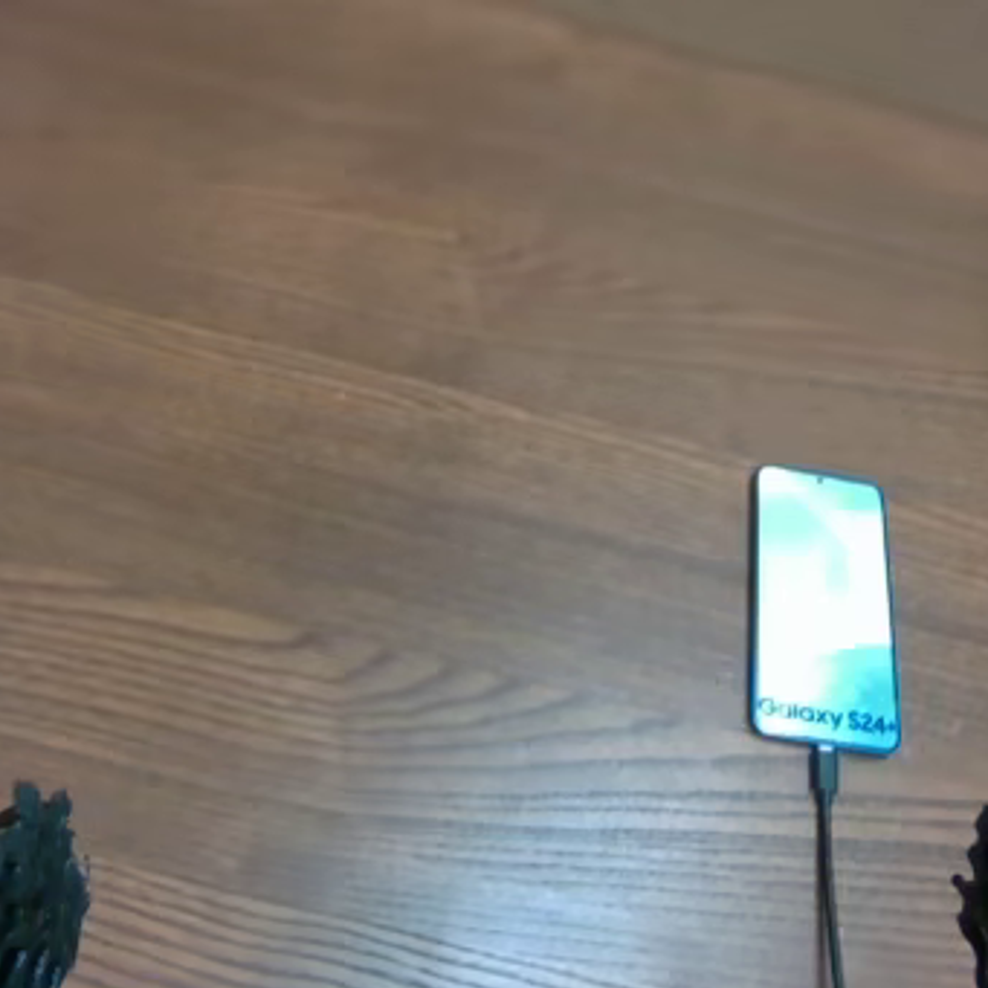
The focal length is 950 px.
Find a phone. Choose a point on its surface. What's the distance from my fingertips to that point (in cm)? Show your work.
Where the fingertips would meet: pixel (523, 856), depth: about 9.5 cm
Phone: pixel (824, 641), depth: about 48.2 cm
Ahead = object depth - fingertip depth = 48.2 - 9.5 = 38.7 cm
Right of the fingertips: about 15.0 cm
Down from the fingertips: about 2.7 cm
Straight-line distance = sqrt(ahead^2 + right^2 + down^2) = sqrt(38.7^2 + 15.0^2 + 2.7^2) = 41.6 cm
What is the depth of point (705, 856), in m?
0.428
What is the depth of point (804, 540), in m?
0.510
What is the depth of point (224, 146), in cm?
60.4
